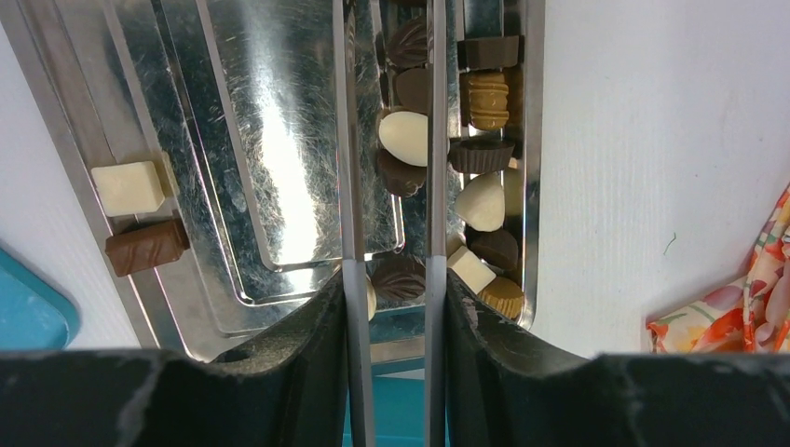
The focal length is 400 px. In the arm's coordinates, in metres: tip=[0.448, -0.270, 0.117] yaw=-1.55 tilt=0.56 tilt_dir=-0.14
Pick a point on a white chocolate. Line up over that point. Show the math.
White chocolate: at (127, 183)
Where the gripper would land: (381, 200)
Error right in the image ≈ -0.135 m
Error up in the image ≈ 0.020 m
Image right, in the arm's axes = (cos(yaw), sin(yaw)) = (cos(-1.55), sin(-1.55)) = (0.021, -1.000)
Image up, in the arm's axes = (-sin(yaw), cos(yaw)) = (1.000, 0.021)
Move = error right × image right + error up × image up = -0.135 × (0.021, -1.000) + 0.020 × (1.000, 0.021) = (0.017, 0.135) m
New position = tip + move = (0.448, -0.270) + (0.017, 0.135) = (0.465, -0.135) m
Distance to move = √(0.017² + 0.135²) = 0.136 m
Already lined up (within 0.02 m)? 0.136 ≥ 0.02, so no
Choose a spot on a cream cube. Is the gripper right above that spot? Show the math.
Cream cube: at (465, 263)
Where the gripper would land: (381, 200)
Error right in the image ≈ 0.049 m
Error up in the image ≈ -0.037 m
Image right, in the arm's axes = (cos(yaw), sin(yaw)) = (cos(-1.55), sin(-1.55)) = (0.021, -1.000)
Image up, in the arm's axes = (-sin(yaw), cos(yaw)) = (1.000, 0.021)
Move = error right × image right + error up × image up = 0.049 × (0.021, -1.000) + (-0.037) × (1.000, 0.021) = (-0.036, -0.050) m
New position = tip + move = (0.448, -0.270) + (-0.036, -0.050) = (0.412, -0.320) m
Distance to move = √((-0.036)² + (-0.050)²) = 0.062 m
Lined up (within 0.02 m)? 0.062 ≥ 0.02, so no
